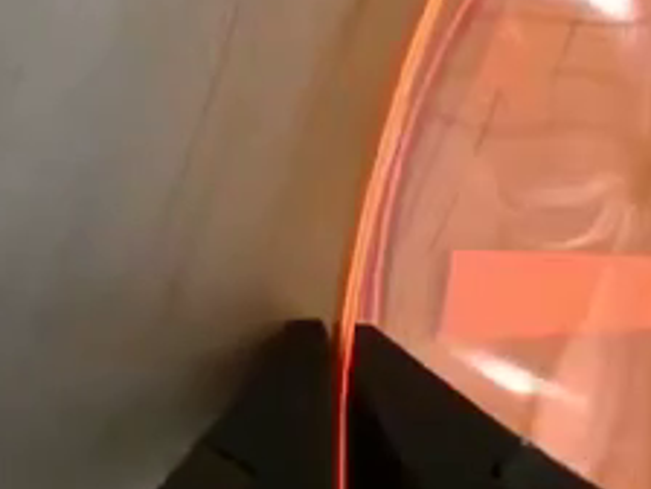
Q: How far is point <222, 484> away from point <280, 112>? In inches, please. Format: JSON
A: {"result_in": 2}
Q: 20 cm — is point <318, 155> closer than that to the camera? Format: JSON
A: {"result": true}
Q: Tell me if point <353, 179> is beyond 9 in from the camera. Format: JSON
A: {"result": false}
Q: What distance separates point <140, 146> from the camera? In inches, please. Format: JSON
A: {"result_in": 4}
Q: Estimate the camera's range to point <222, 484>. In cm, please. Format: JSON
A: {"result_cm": 7}
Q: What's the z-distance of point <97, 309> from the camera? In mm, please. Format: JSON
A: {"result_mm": 95}
